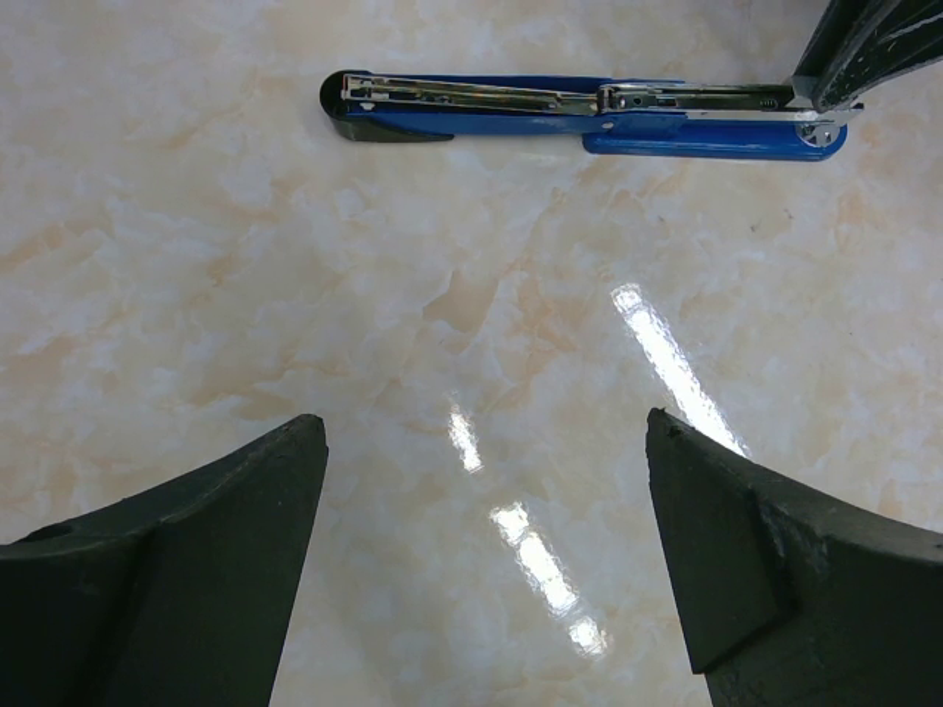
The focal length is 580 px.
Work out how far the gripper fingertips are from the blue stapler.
approx. 9.9 inches
